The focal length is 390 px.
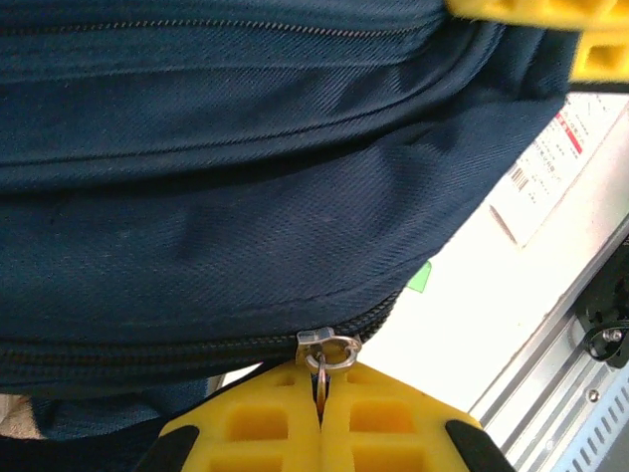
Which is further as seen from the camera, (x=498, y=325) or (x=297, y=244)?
(x=498, y=325)

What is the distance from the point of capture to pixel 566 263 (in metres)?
0.300

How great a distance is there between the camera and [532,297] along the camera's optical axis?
0.936ft

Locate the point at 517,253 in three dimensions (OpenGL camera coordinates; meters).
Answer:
(0.146, -0.012, -0.279)

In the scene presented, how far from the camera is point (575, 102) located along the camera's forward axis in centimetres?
29.6

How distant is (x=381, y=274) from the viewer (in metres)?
0.088

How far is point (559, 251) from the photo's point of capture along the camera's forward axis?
0.296 m

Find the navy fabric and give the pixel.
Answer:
(216, 206)

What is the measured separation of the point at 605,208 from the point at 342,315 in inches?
13.11

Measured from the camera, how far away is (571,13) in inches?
3.54

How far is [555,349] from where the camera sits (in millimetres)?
293

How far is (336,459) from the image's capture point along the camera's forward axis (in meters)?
0.055

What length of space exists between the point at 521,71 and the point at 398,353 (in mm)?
177

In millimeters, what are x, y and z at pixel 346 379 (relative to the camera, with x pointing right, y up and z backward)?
(7, -30, -80)

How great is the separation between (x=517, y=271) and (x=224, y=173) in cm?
25.2

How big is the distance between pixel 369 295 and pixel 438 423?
30mm
